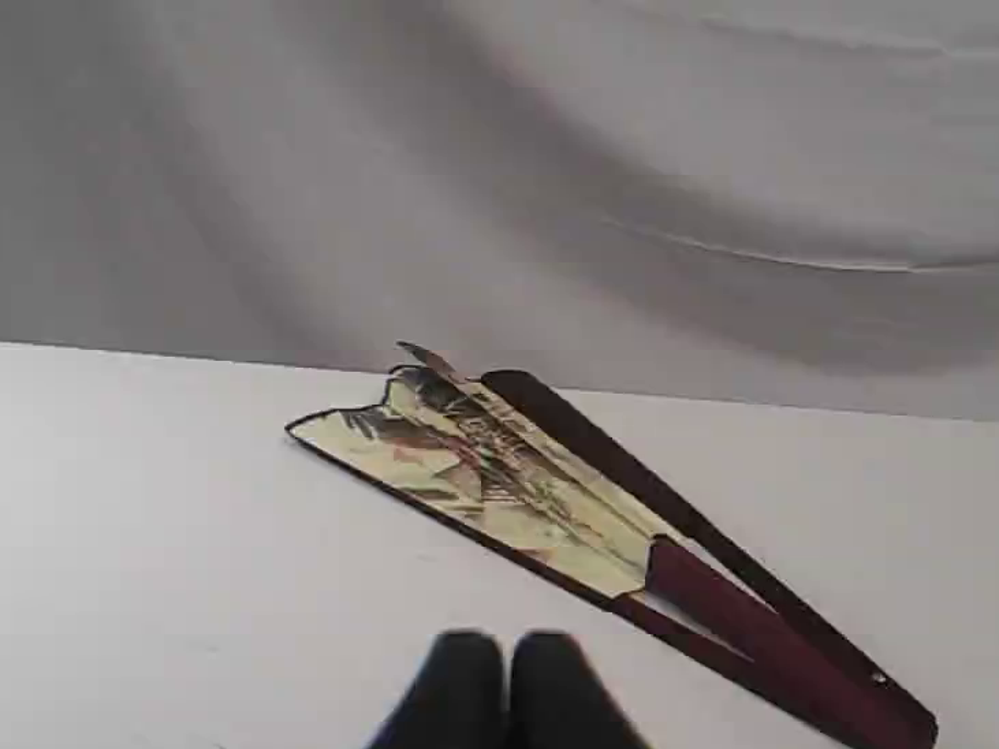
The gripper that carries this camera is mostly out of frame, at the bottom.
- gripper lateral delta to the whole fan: 1.9 in right
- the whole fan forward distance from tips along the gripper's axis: 15.0 in
